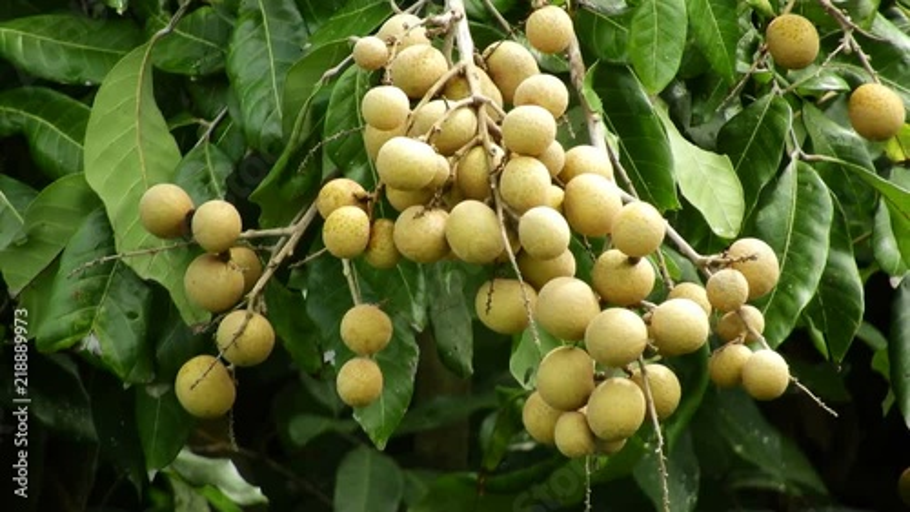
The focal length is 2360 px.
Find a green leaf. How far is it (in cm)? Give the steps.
Position in the image: (133, 172)
Edges: (119, 62), (188, 321)
Apparent size = √((188 − 119)² + (321 − 62)²) = 268 px
True size ≈ 12.5 cm
Depth = focal length × true size ÷ apparent size = 2360 × 12.5 ÷ 268 = 110.1 cm
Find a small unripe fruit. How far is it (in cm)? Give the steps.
Position in the image: (204, 387)
Edges: (186, 361), (224, 412)
Apparent size = √((224 − 186)² + (412 − 361)²) = 64 px
True size ≈ 2.7 cm
Depth = focal length × true size ÷ apparent size = 2360 × 2.7 ÷ 64 = 99.6 cm
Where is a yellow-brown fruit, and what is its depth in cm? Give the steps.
Position in the image: (565, 378)
Edges: (561, 409), (570, 347)
Apparent size = √((570 − 561)² + (409 − 347)²) = 63 px
True size ≈ 2.3 cm
Depth = focal length × true size ÷ apparent size = 2360 × 2.3 ÷ 63 = 86.2 cm
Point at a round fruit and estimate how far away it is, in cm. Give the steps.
Position in the image: (616, 337)
Edges: (585, 345), (647, 328)
Apparent size = √((647 − 585)² + (345 − 328)²) = 64 px
True size ≈ 2.3 cm
Depth = focal length × true size ÷ apparent size = 2360 × 2.3 ÷ 64 = 84.8 cm
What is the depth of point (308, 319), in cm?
111.2
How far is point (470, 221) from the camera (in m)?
0.86
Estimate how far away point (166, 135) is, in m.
1.12
